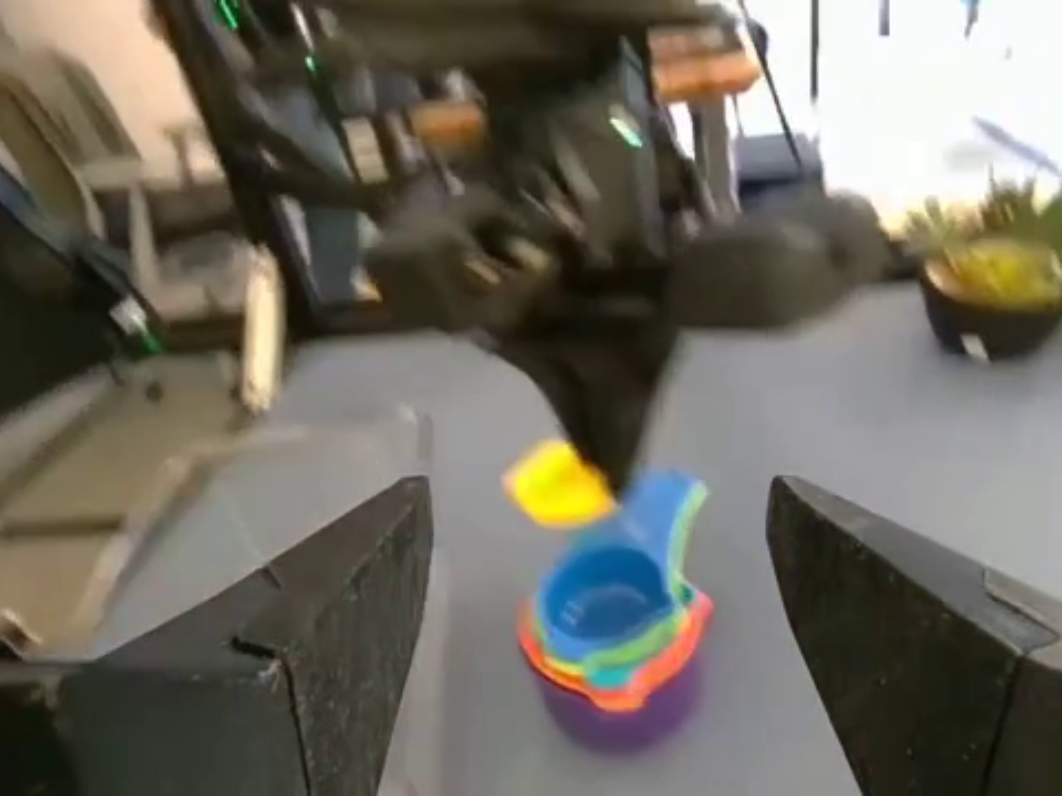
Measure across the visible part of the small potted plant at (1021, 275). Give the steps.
Physical size ~ 12.1 cm
Endpoints: (1008, 184), (1032, 351)
Size in the image = sqrt((1032 - 1008)**2 + (351 - 184)**2) = 169 px
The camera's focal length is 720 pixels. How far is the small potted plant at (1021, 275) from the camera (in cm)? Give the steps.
Depth = focal length * physical size / size in the image = 720 * 12.1 / 169 = 51.6 cm
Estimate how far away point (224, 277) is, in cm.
250.0
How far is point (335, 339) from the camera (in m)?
0.782
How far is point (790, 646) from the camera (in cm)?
36.1
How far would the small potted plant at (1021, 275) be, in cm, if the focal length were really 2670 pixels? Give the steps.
Depth = focal length * physical size / size in the image = 2670 * 12.1 / 169 = 191.2 cm
